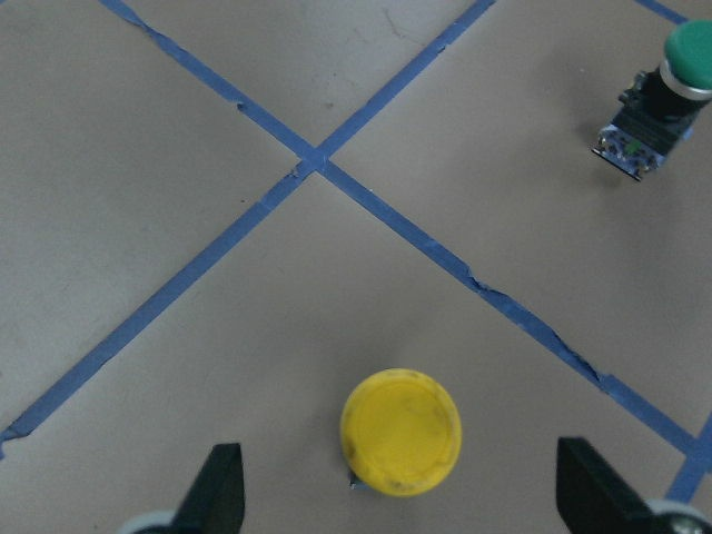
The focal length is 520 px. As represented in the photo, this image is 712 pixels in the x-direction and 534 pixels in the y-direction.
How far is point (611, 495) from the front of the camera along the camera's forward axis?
0.114 m

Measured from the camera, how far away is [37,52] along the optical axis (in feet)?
1.041

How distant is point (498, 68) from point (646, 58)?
0.094 m

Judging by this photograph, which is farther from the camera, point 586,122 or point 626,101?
point 586,122

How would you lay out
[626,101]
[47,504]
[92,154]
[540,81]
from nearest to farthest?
[47,504]
[626,101]
[92,154]
[540,81]

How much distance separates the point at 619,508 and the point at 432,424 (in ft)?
0.279

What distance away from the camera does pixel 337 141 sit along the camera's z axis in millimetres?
295

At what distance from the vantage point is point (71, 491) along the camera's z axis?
226mm

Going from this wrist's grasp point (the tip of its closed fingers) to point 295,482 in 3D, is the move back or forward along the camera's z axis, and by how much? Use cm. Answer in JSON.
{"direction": "forward", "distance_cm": 6.8}

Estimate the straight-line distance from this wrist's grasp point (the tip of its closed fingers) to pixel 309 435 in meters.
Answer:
0.085

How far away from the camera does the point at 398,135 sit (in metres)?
0.297

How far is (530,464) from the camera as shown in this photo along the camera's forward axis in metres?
0.232

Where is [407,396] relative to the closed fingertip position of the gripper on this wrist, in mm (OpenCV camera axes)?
(7, -10, 33)

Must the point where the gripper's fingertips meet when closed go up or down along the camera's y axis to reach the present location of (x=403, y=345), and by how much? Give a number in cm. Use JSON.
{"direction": "up", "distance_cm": 2.0}

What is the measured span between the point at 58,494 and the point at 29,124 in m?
0.205

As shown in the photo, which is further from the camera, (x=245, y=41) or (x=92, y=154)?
(x=245, y=41)

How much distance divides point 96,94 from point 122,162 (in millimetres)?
54

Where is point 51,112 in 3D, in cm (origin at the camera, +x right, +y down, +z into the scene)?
(-17.9, -9.1, 30.1)

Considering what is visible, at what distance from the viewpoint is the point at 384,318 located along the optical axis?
0.257m

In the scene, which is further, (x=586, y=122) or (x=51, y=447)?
(x=586, y=122)

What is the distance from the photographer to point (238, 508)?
14.3 centimetres

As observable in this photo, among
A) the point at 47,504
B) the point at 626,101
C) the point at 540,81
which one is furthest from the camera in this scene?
the point at 540,81

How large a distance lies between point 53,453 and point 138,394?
43 millimetres

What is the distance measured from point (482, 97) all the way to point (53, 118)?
251 millimetres

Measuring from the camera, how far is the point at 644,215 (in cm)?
27.8

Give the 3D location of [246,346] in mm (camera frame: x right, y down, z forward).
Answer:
(-54, 38, 251)

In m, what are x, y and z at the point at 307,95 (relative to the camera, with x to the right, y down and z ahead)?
(-0.030, -0.103, 0.307)
